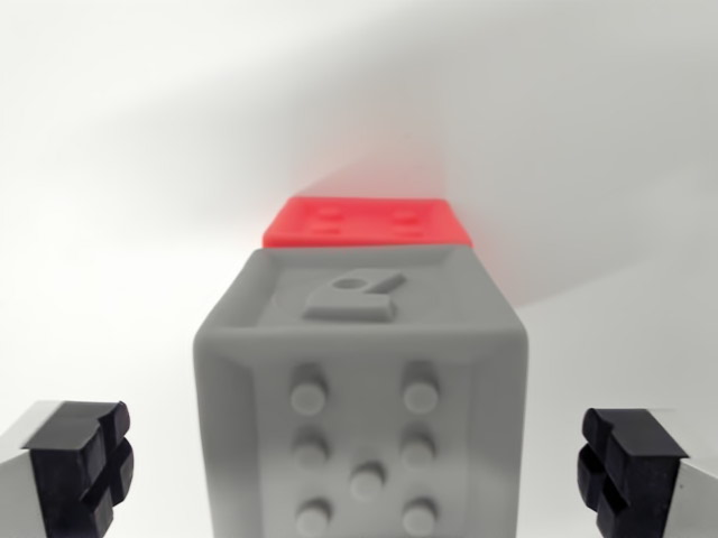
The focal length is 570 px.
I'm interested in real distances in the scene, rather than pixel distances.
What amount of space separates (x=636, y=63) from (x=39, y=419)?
0.187 m

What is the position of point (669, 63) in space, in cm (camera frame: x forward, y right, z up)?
(18.1, 9.5, 6.6)

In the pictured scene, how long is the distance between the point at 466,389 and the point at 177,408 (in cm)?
15.3

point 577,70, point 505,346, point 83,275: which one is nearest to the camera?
point 505,346

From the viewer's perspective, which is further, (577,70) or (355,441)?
(577,70)

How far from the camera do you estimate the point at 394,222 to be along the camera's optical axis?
17.0 cm

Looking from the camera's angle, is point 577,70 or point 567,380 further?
point 567,380

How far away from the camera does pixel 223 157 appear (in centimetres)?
19.1

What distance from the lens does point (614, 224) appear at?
0.642 feet

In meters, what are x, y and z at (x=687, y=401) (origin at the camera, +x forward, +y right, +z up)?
(0.215, 0.119, -0.049)

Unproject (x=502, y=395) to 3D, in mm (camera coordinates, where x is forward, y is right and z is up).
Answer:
(97, 23, -21)

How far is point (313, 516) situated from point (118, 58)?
0.153m

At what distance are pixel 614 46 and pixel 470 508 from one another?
0.486 ft

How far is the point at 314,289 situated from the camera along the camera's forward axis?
0.117 m

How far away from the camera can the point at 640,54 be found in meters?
0.180

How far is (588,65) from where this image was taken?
0.181 metres

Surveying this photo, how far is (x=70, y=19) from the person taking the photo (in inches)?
7.04

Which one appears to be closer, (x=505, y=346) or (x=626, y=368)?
(x=505, y=346)

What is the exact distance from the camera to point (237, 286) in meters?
0.117

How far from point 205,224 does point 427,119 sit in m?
0.084

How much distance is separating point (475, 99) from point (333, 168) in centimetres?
5.1

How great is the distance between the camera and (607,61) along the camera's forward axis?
181 millimetres

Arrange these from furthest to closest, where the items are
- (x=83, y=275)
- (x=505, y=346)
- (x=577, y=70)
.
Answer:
(x=83, y=275) > (x=577, y=70) > (x=505, y=346)
